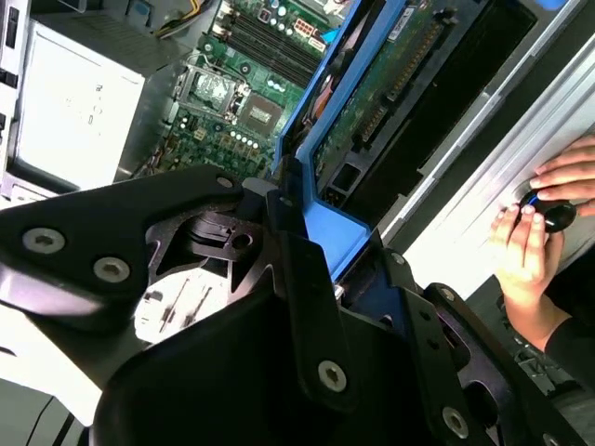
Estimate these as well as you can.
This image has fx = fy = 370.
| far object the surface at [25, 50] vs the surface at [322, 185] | The surface at [25, 50]. |
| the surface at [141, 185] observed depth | 9.2 cm. |
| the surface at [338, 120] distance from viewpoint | 14.7 cm. |
